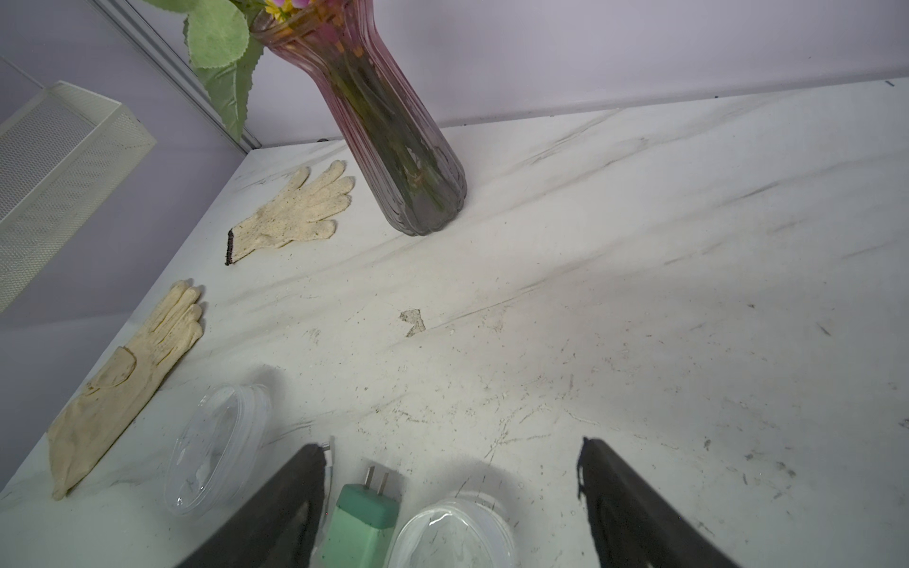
Q: How far must the fingertips go to be at the green charger? Answer in a sentence.
A: The straight-line distance between the gripper tips and the green charger is 18.1 cm.
Q: What advance is still needed to bring the fingertips level with the vase? Answer in a sentence.
A: In the gripper's forward direction, the gap from the tips to the vase measures 19.2 cm.
Q: Based on this wrist cam shot, is the vase left of where the TCP is now? Yes or no?
A: Yes.
